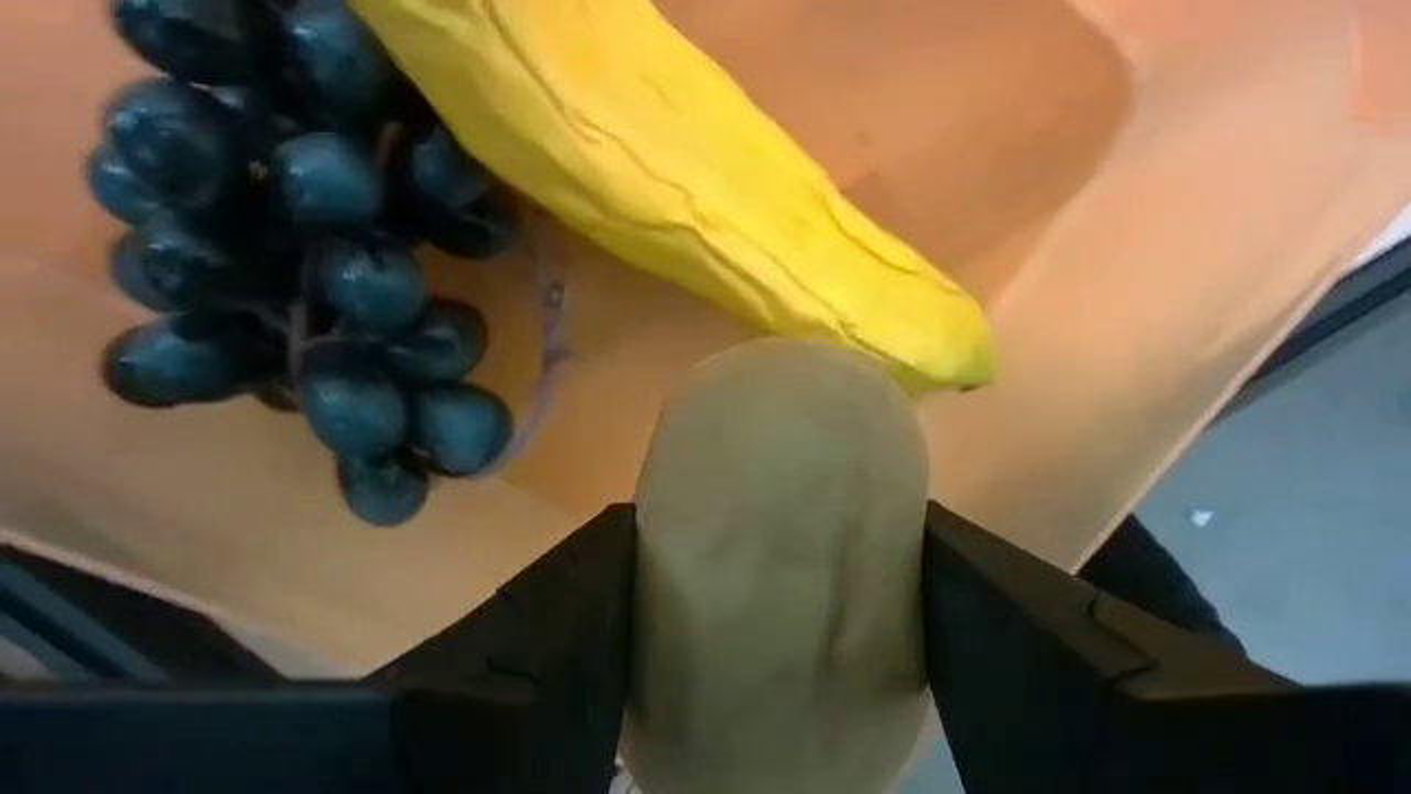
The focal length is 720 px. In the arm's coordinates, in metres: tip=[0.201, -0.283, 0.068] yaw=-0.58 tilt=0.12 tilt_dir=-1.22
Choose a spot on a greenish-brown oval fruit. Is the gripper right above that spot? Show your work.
Greenish-brown oval fruit: pixel (783, 530)
Spot straight below the gripper: (778, 528)
Offset right in the picture: about -0.002 m
Offset up in the picture: about 0.013 m
Picture right, in the arm's axes = (cos(yaw), sin(yaw)) = (cos(-0.58), sin(-0.58)) = (0.836, -0.548)
Picture up, in the arm's axes = (-sin(yaw), cos(yaw)) = (0.548, 0.836)
Move = offset right * picture right + offset up * picture up = -0.002 * (0.836, -0.548) + 0.013 * (0.548, 0.836) = (0.005, 0.012) m
New position = tip + move = (0.201, -0.283) + (0.005, 0.012) = (0.206, -0.271) m
Length of the move = sqrt(0.005^2 + 0.012^2) = 0.013 m
Lined up (within 0.02 m)? 0.013 < 0.02, so yes
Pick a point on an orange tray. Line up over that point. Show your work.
Orange tray: pixel (885, 133)
Spot straight below the gripper: (778, 528)
Offset right in the picture: about 0.038 m
Offset up in the picture: about 0.052 m
Picture right, in the arm's axes = (cos(yaw), sin(yaw)) = (cos(-0.58), sin(-0.58)) = (0.836, -0.548)
Picture up, in the arm's axes = (-sin(yaw), cos(yaw)) = (0.548, 0.836)
Move = offset right * picture right + offset up * picture up = 0.038 * (0.836, -0.548) + 0.052 * (0.548, 0.836) = (0.060, 0.023) m
New position = tip + move = (0.201, -0.283) + (0.060, 0.023) = (0.261, -0.260) m
Length of the move = sqrt(0.060^2 + 0.023^2) = 0.064 m
Lined up already (within 0.02 m)? 0.064 >= 0.02, so no
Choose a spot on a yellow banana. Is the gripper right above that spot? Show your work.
Yellow banana: pixel (664, 155)
Spot straight below the gripper: (778, 528)
Offset right in the picture: about -0.014 m
Offset up in the picture: about 0.052 m
Picture right, in the arm's axes = (cos(yaw), sin(yaw)) = (cos(-0.58), sin(-0.58)) = (0.836, -0.548)
Picture up, in the arm's axes = (-sin(yaw), cos(yaw)) = (0.548, 0.836)
Move = offset right * picture right + offset up * picture up = -0.014 * (0.836, -0.548) + 0.052 * (0.548, 0.836) = (0.017, 0.051) m
New position = tip + move = (0.201, -0.283) + (0.017, 0.051) = (0.218, -0.232) m
Length of the move = sqrt(0.017^2 + 0.051^2) = 0.054 m
Lined up (within 0.02 m)? 0.054 >= 0.02, so no
